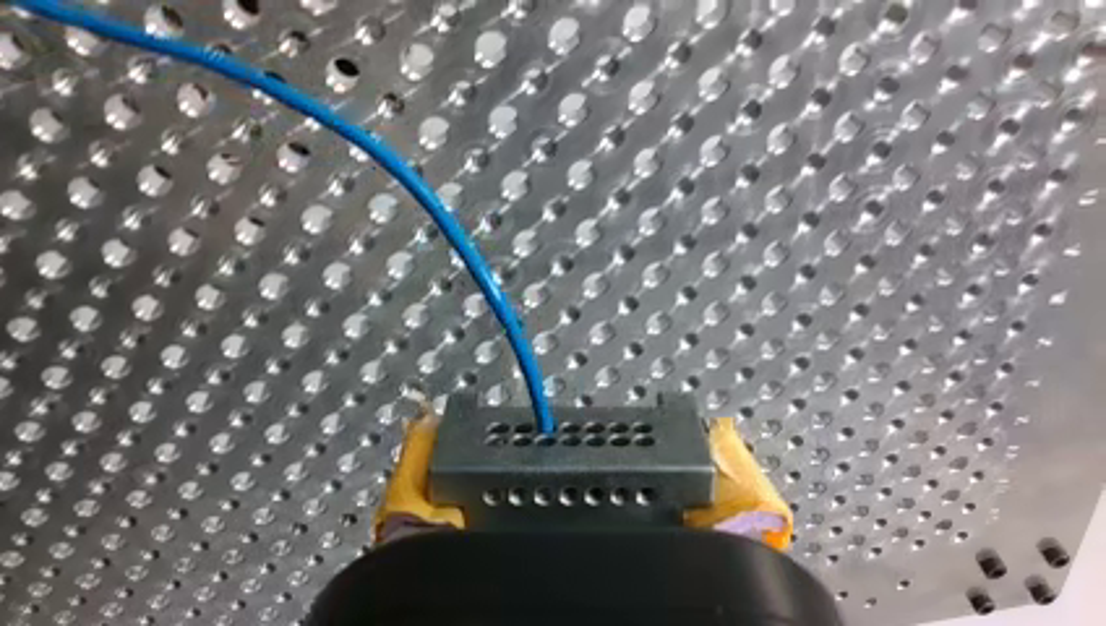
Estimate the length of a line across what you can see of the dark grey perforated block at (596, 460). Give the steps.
Real size ≈ 4.1 cm
Endpoints: (429, 460), (710, 460)
Apparent size = 710 − 429 = 281 px
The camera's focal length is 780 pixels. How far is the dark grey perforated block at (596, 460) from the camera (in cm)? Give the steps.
Depth = focal length × real size ÷ apparent size = 780 × 4.1 ÷ 281 = 11.4 cm
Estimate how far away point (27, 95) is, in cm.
20.7
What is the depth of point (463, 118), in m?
0.22
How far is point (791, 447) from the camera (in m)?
0.32
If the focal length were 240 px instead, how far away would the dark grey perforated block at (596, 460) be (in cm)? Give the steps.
Depth = focal length × real size ÷ apparent size = 240 × 4.1 ÷ 281 = 3.5 cm
